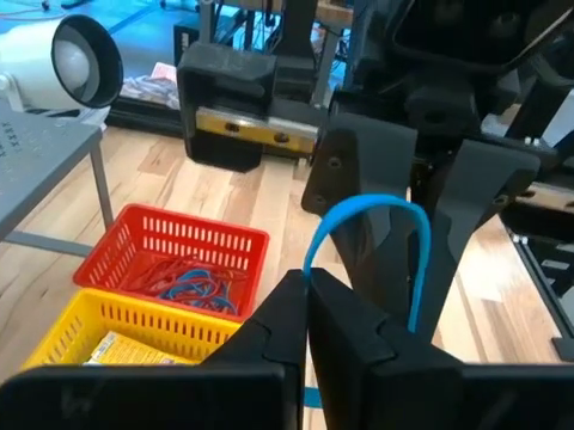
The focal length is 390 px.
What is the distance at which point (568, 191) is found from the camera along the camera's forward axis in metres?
0.150

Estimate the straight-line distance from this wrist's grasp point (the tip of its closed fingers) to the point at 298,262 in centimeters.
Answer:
34.3

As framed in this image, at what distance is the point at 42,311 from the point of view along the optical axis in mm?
347

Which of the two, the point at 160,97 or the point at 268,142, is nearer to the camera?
the point at 268,142

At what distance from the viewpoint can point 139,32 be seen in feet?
11.479

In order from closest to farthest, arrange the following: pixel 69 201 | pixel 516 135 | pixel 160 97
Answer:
pixel 69 201 → pixel 516 135 → pixel 160 97

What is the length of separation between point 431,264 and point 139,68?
10.500 feet

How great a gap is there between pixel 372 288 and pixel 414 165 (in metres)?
0.058

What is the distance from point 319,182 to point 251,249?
0.259 meters

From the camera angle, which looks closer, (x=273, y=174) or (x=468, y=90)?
(x=468, y=90)

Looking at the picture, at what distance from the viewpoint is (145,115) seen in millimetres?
632

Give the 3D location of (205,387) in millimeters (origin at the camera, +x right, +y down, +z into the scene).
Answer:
(-7, 16, 34)

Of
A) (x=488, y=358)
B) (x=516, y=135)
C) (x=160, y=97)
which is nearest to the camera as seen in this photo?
(x=488, y=358)

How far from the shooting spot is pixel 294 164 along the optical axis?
0.615 meters

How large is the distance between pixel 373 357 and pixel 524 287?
0.506m

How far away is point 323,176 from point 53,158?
0.749 feet

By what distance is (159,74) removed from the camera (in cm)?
63.8

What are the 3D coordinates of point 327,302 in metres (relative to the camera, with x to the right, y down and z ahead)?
(0.008, 0.019, 0.082)

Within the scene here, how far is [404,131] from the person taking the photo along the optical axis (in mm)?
127

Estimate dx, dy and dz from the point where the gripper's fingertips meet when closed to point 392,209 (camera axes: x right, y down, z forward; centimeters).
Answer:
(2.8, -2.2, 1.9)

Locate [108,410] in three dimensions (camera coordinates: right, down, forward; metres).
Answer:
(-0.017, 0.018, 0.035)

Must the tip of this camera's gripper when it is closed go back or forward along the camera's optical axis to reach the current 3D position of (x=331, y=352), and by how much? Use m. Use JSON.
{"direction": "back", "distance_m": 0.032}

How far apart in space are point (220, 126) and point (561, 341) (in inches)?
17.44

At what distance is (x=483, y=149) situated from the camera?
128 millimetres

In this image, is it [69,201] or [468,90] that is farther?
[69,201]

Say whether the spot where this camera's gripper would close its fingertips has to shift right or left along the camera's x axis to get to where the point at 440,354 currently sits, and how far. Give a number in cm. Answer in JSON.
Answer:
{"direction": "right", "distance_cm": 1.8}

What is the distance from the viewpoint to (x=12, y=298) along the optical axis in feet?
1.158
